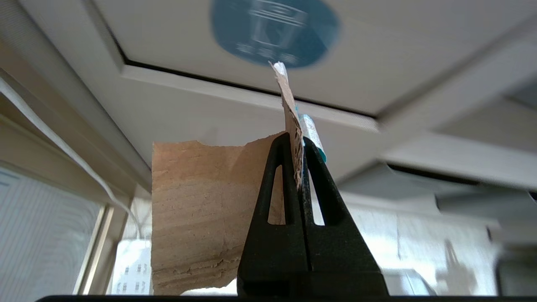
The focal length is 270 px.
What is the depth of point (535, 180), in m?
0.471
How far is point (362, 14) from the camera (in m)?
0.185
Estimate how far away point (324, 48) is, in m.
0.224
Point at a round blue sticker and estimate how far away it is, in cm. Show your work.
Pixel: (273, 30)
Opposite edges: (213, 34), (337, 34)
Apparent size = 337 - 213 = 124 px
Actual size ≈ 10.2 cm
Distance = focal length × actual size / apparent size = 270 × 10.2 / 124 = 22.2 cm
